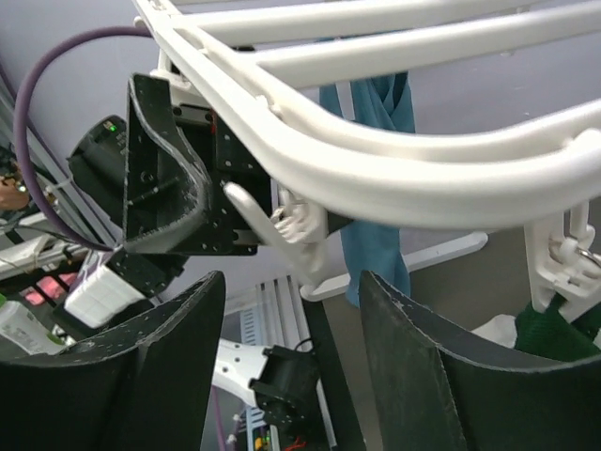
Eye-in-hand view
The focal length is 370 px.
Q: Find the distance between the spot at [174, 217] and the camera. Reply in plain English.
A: 180 millimetres or so.
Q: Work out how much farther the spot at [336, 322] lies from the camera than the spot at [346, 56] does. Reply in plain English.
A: by 539 millimetres
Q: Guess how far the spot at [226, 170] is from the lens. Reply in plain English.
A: I'd estimate 227 millimetres.
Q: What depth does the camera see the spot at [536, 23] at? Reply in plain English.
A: It's 173 millimetres away.
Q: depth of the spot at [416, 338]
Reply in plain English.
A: The spot at [416, 338] sits about 83 millimetres away.
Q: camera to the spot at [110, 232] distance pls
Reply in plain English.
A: Its depth is about 653 millimetres.
